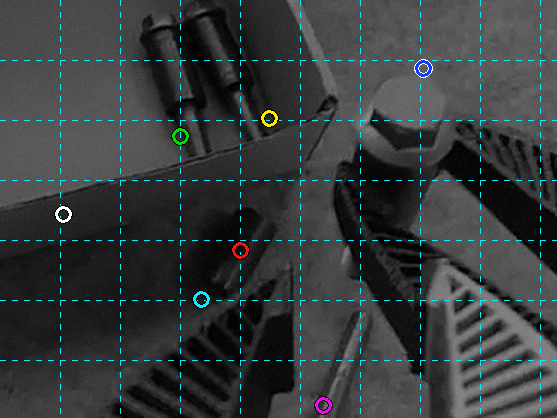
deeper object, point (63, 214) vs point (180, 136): point (180, 136)
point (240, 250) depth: 294 millimeters
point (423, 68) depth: 356 millimeters
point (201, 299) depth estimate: 298 millimeters
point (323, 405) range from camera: 290 millimeters
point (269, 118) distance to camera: 317 millimeters
